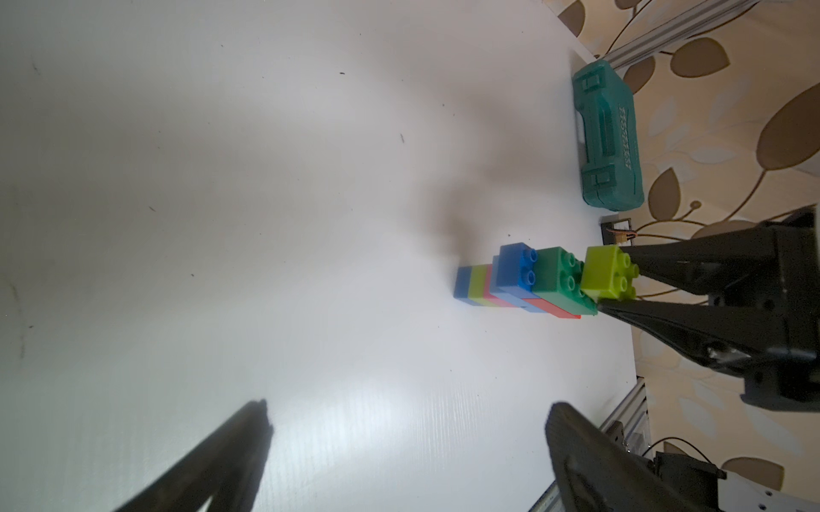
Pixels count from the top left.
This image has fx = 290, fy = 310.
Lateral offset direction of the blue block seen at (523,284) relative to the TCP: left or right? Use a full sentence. Horizontally, the blue block seen at (523,284) is offset from the gripper to the right.
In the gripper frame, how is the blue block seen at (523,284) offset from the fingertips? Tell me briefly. Move 8.7 cm right, 2.9 cm down and 12.1 cm forward.
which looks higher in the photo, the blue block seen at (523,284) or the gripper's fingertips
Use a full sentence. The blue block seen at (523,284) is higher in the photo.
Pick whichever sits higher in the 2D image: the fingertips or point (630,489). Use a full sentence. The fingertips are higher in the 2D image.
